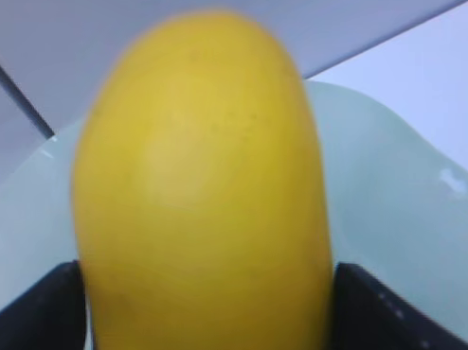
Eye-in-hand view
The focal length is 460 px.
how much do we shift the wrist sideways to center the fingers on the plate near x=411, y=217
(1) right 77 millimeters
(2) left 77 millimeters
1
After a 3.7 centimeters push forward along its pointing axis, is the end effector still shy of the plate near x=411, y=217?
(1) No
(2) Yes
2
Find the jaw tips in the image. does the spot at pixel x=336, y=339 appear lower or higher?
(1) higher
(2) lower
2
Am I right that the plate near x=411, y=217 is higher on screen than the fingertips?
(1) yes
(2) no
1
